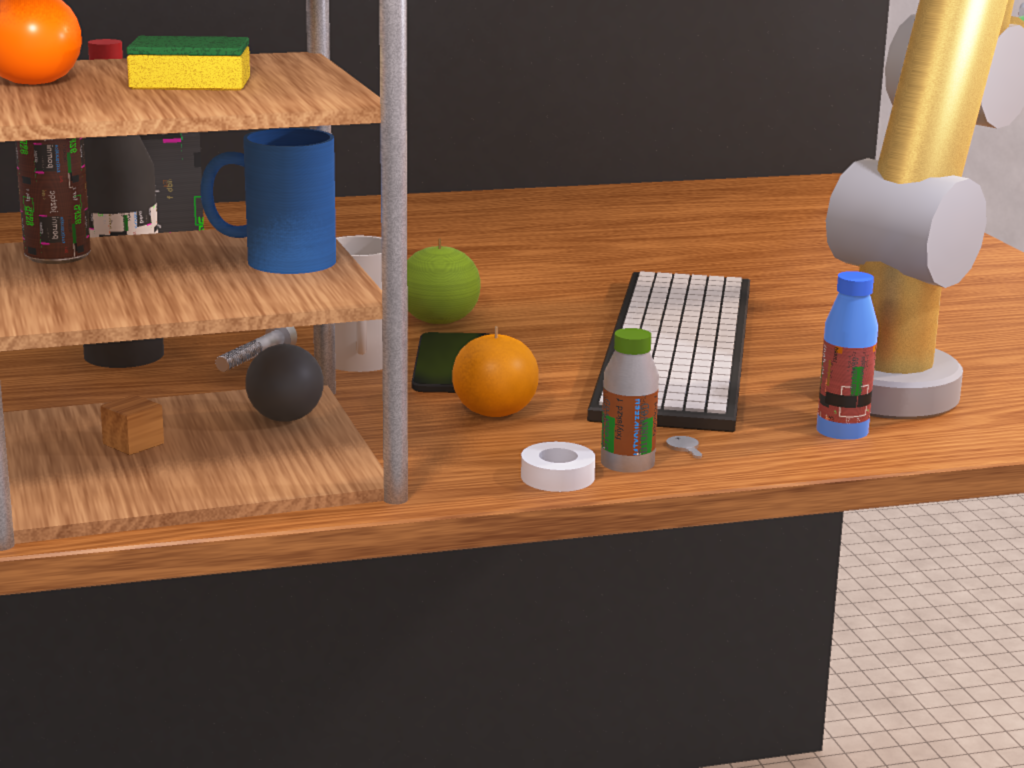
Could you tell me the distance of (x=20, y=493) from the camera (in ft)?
4.456

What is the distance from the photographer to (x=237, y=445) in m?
1.458

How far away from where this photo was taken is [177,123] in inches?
48.55

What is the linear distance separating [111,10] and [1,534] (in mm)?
1038

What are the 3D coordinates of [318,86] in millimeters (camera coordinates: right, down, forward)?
(-149, -229, 1352)

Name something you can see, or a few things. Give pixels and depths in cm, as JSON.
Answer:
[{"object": "cube", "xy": [132, 424], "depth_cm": 142.7}, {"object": "sponge", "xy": [188, 63], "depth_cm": 132.0}]

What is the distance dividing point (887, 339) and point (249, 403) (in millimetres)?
571

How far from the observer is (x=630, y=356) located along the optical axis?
1.420 m

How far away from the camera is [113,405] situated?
1.441 meters

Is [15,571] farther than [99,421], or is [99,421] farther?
[99,421]

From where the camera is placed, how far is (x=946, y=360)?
1.618 meters

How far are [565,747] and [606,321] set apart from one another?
106.1 cm

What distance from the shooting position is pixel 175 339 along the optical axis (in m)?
1.744

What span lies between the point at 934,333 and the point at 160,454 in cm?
69.3

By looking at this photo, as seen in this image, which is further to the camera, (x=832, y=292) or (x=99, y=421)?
(x=832, y=292)

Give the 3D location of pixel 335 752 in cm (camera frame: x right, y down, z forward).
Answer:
(-25.9, 54.2, 258.1)

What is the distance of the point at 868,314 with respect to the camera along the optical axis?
149.2 cm

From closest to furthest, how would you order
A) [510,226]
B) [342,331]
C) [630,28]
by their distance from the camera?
[342,331], [510,226], [630,28]
